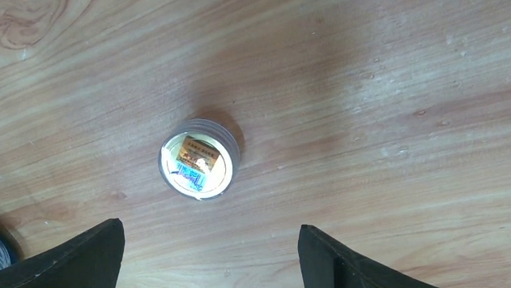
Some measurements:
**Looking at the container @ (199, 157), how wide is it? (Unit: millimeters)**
Maybe 37 millimeters.

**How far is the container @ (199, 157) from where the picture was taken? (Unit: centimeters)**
Somewhere near 17 centimeters.

